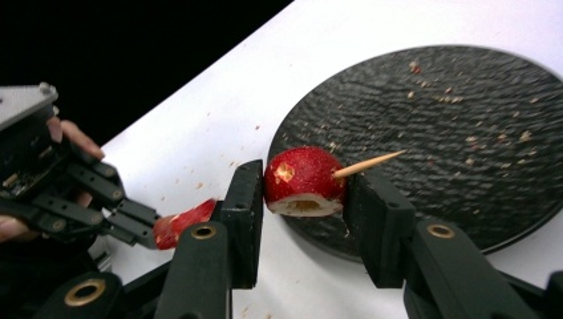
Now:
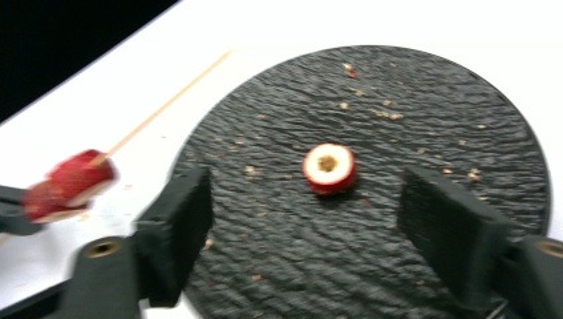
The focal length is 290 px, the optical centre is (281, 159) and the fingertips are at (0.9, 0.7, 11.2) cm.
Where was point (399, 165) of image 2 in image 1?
[459, 135]
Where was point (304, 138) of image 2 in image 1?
[377, 121]
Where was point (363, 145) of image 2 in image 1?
[428, 123]
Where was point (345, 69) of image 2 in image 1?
[410, 67]
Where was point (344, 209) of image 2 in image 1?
[412, 169]
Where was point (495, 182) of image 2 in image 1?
[545, 140]
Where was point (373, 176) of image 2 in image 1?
[437, 144]
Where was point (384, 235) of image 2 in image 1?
[445, 185]
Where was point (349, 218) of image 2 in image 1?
[416, 175]
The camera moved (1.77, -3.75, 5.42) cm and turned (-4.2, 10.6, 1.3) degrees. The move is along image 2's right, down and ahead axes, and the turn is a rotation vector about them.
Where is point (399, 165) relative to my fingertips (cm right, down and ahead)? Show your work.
In image 1: (459, 135)
Lens distortion: small
Without the rotation = (459, 135) rotated by (4.2, -10.6, -1.3) degrees = (392, 113)
Disparity in y = 113 − 165 = -52 px
Pixels from centre = 113 − 159 = -46 px
Depth = (focal length × move down − pixels from centre × move ahead) / disparity = (290 × (-3.75) − (-46) × 5.42) / (-52) = (-1087.5 − (-249.32)) / (-52) = -838.18 / (-52) = 16.1 cm
Right of the camera = (x − centre x) × depth / focal length = (399 − 281) × 16.1 / 290 = 6.6 cm
Down from the camera = (y − centre y) × depth / focal length = (165 − 159) × 16.1 / 290 = 0.3 cm
Offset = (right, down, depth) − fingertips = (6.6, 0.3, 16.1) − (0.9, 0.7, 11.2) = (5.7, -0.4, 4.9) cm
Between the fingers? no
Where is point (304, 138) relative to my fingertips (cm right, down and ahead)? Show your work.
In image 1: (377, 121)
Lens distortion: small
Without the rotation = (377, 121) rotated by (4.2, -10.6, -1.3) degrees = (320, 100)
Disparity in y = 100 − 138 = -38 px
Pixels from centre = 100 − 159 = -59 px
Depth = (focal length × move down − pixels from centre × move ahead) / disparity = (290 × (-3.75) − (-59) × 5.42) / (-38) = (-1087.5 − (-319.78)) / (-38) = -767.72 / (-38) = 20.2 cm
Right of the camera = (x − centre x) × depth / focal length = (304 − 281) × 20.2 / 290 = 1.6 cm
Down from the camera = (y − centre y) × depth / focal length = (138 − 159) × 20.2 / 290 = -1.5 cm
Offset = (right, down, depth) − fingertips = (1.6, -1.5, 20.2) − (0.9, 0.7, 11.2) = (0.7, -2.2, 9.0) cm
Between the fingers? no
